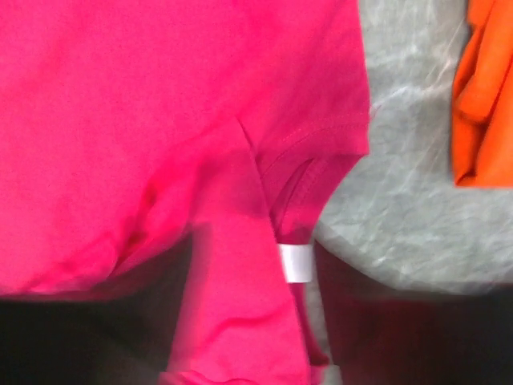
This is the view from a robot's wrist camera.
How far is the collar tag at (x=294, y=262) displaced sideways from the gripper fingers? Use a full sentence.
Measured left/right from the fingertips, the collar tag at (x=294, y=262) sits 2.6 centimeters right.
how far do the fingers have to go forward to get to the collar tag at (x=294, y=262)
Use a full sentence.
The collar tag at (x=294, y=262) lies ahead of the gripper tips, along the gripper axis, by 1.4 centimeters.
